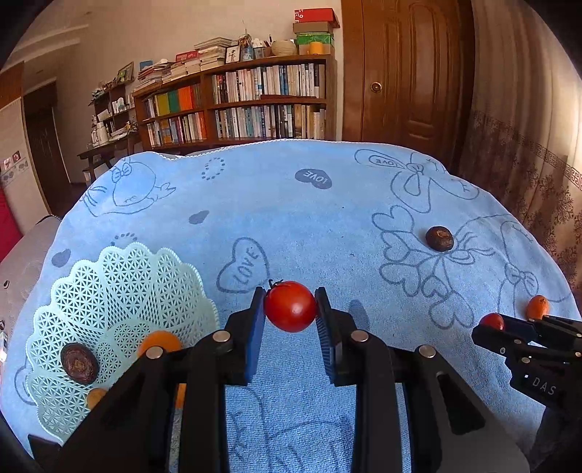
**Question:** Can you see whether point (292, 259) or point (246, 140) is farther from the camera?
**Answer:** point (246, 140)

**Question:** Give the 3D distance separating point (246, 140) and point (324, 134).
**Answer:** 50.7 centimetres

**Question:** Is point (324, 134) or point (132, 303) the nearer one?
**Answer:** point (132, 303)

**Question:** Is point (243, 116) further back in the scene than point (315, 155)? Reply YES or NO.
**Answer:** YES

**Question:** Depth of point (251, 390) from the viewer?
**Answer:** 14.1 centimetres

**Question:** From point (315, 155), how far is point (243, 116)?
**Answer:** 107.6 centimetres

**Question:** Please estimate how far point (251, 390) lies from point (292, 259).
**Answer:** 14.6 centimetres

